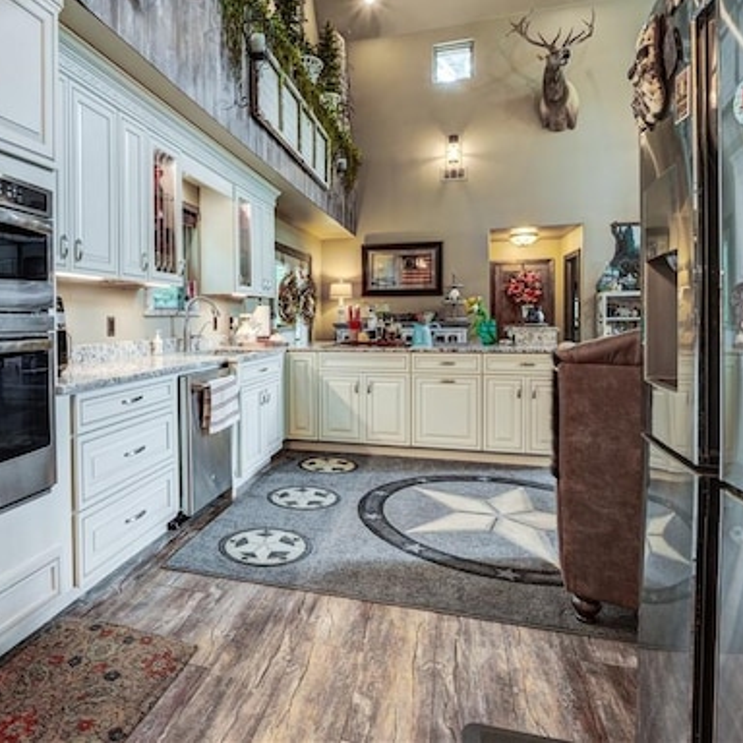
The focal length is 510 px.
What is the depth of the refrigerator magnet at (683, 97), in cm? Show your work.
Edge pixels: (682, 68), (681, 122)
Physical size ≈ 11.3 cm
Size in pixels = √((682 − 681)² + (122 − 68)²) = 54 px
Distance = focal length × physical size ÷ size in pixels = 510 × 11.3 ÷ 54 = 106.7 cm
